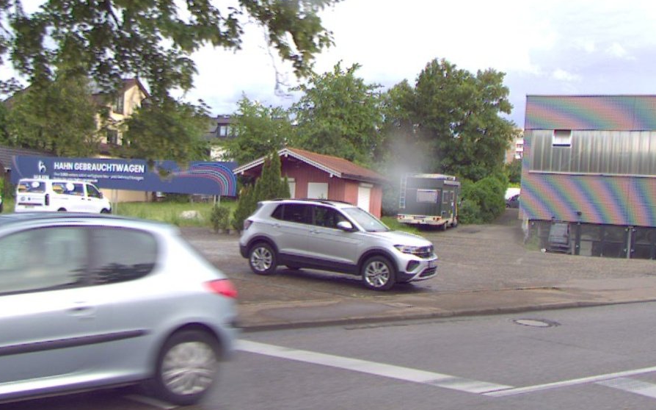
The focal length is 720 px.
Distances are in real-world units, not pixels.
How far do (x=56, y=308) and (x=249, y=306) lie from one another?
5.13 feet

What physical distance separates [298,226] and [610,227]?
3271cm

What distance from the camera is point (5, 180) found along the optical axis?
46.2m

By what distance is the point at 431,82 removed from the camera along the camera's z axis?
6397cm

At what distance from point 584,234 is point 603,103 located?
24.5ft

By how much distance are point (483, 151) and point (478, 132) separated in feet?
6.03

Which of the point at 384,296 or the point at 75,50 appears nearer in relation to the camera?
the point at 384,296

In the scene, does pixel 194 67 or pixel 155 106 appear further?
pixel 155 106

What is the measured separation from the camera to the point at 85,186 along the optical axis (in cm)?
3184

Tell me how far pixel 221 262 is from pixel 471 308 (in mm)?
6644

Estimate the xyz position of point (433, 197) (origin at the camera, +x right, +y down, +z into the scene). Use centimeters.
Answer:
(535, -38, 3857)

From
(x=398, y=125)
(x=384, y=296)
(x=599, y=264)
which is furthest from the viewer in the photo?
(x=398, y=125)

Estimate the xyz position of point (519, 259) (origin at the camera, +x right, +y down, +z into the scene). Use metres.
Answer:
(5.36, 1.50, 21.28)

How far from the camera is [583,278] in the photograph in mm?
16498

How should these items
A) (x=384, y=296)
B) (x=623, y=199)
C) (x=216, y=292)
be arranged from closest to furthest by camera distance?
(x=216, y=292) → (x=384, y=296) → (x=623, y=199)

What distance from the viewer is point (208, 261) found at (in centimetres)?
575

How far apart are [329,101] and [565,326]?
52.7 metres

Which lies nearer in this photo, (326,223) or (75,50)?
(75,50)

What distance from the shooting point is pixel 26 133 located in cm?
5235

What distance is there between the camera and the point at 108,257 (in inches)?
224

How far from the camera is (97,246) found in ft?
17.9

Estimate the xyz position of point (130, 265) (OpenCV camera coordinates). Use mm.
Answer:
(-1510, 445, 5376)

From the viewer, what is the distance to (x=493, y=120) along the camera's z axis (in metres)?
61.7
